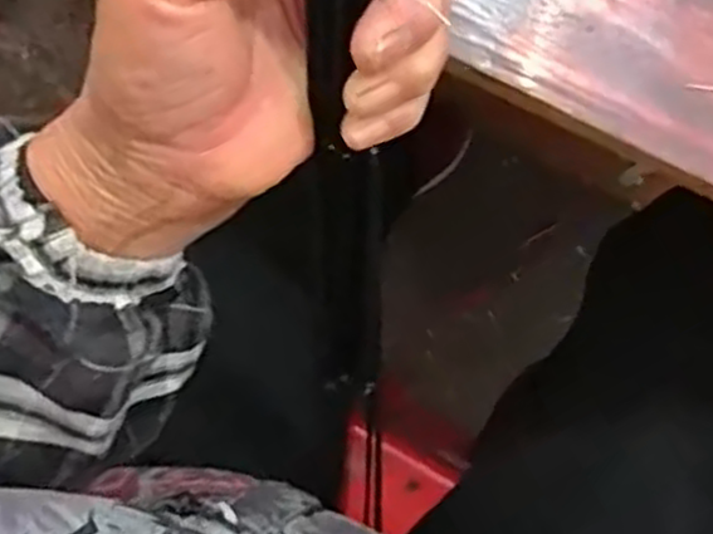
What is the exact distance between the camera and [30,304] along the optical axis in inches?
10.74

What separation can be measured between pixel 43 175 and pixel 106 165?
2.0 cm

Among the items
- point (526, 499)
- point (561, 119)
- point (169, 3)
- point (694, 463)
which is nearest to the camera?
point (169, 3)

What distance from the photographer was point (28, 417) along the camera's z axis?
296 mm

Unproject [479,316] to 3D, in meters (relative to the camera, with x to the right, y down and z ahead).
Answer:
(0.163, 0.064, 1.111)

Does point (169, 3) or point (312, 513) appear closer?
point (169, 3)

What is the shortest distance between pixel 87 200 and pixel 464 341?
34.64 inches

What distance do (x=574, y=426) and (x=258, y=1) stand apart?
0.948ft

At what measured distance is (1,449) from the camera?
0.293m

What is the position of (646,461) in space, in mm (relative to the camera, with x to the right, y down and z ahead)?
(145, 98, 412)

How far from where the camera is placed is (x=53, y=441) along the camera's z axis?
30.4 cm

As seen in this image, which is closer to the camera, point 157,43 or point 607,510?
point 157,43

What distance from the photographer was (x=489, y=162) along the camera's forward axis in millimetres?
1106

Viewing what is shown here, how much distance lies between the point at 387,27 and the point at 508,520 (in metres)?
0.305

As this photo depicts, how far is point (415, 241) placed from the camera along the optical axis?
114.7 cm

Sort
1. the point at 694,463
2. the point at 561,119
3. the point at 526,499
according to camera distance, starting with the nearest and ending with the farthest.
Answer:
the point at 561,119 → the point at 694,463 → the point at 526,499

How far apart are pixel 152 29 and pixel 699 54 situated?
0.668 feet

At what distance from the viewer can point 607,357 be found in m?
0.454

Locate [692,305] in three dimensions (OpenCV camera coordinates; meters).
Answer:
(0.173, 0.020, 0.422)

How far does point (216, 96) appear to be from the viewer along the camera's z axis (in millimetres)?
242

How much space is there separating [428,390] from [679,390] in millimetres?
610

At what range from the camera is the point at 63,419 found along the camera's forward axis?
295 mm

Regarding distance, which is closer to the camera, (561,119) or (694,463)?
(561,119)
